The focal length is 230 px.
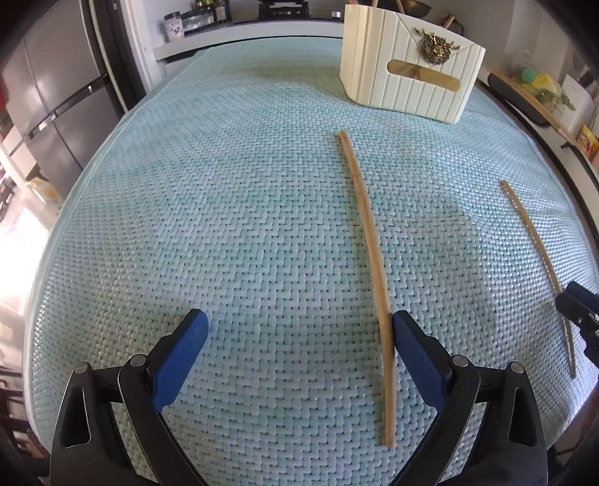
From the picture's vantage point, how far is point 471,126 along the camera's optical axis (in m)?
0.228

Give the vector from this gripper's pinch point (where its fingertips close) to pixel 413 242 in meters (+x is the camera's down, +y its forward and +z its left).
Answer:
(-0.038, 0.002, -0.073)

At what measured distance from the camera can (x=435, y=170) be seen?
0.167m

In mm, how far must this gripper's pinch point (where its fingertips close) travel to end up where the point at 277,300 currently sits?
18

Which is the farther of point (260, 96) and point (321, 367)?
point (260, 96)

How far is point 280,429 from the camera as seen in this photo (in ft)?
0.273

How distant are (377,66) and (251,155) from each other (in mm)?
164

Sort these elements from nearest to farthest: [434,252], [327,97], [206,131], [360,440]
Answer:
[360,440] < [434,252] < [206,131] < [327,97]

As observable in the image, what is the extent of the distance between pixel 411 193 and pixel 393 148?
0.182ft

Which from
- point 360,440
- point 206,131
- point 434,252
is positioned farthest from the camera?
point 206,131

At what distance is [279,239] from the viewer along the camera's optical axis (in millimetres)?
135

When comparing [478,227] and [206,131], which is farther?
[206,131]

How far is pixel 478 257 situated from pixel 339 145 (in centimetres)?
14.2

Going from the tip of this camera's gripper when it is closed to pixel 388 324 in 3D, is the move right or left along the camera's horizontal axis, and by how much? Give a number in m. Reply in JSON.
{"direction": "right", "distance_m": 0.047}

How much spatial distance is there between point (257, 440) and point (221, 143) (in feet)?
0.720

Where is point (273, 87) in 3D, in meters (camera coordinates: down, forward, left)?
(-0.203, 0.242, 0.030)

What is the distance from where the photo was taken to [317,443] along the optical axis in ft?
0.259

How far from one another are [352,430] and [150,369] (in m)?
0.092

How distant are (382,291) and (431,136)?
0.183 m

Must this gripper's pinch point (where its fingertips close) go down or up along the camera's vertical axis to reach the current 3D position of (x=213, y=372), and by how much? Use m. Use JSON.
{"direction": "down", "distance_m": 0.027}

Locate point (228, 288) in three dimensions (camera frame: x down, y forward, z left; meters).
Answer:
(0.022, 0.121, 0.038)

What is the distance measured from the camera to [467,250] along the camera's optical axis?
0.421 ft

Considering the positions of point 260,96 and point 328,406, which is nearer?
point 328,406

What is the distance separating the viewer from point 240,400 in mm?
91

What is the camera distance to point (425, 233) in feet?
0.444

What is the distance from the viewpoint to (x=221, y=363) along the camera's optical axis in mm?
100

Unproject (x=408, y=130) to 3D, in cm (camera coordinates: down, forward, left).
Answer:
(-12.0, 19.4, -11.3)
